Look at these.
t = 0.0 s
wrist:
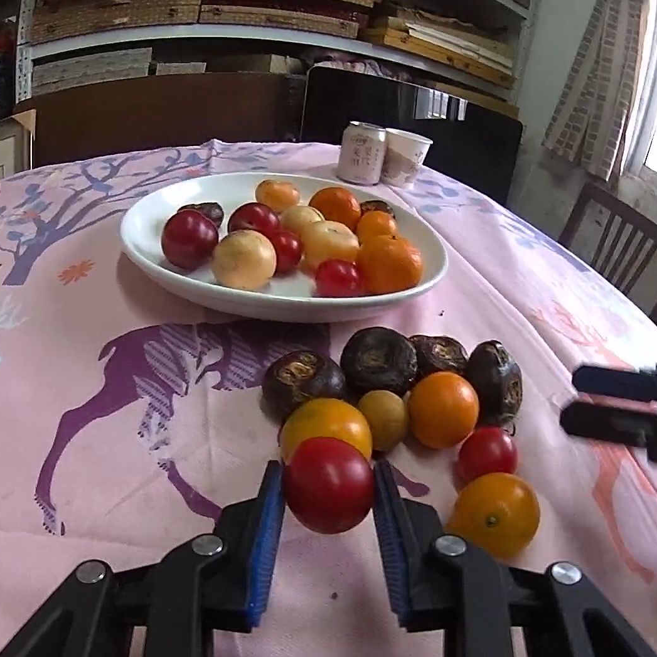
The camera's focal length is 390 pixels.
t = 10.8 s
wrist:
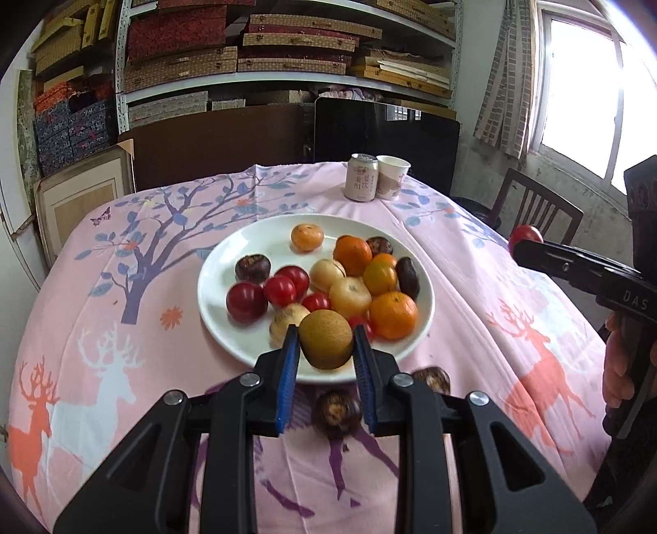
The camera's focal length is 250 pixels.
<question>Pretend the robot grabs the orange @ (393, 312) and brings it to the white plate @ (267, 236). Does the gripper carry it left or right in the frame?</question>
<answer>left</answer>
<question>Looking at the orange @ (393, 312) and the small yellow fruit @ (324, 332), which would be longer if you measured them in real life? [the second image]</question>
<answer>orange</answer>
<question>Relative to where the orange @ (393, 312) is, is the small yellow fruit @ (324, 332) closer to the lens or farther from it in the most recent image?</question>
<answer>closer</answer>
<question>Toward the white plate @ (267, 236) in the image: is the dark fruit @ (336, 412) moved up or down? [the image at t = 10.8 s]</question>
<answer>up</answer>
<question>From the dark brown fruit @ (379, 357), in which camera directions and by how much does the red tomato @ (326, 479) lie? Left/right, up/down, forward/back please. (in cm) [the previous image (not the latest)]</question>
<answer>2.7 to the left, 3.9 down, 8.9 back</answer>
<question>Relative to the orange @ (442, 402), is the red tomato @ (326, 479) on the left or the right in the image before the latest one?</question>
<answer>left</answer>
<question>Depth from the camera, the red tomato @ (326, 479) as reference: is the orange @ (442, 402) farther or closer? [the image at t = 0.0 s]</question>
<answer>farther</answer>
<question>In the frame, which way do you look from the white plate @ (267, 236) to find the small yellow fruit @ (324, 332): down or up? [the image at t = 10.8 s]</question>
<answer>down</answer>
